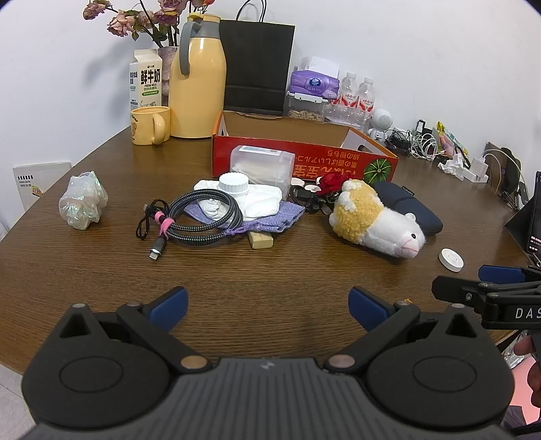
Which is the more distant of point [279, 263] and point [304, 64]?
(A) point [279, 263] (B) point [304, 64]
B
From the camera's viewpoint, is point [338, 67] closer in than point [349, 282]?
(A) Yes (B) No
B
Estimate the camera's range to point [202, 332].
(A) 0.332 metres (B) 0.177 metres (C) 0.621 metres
B
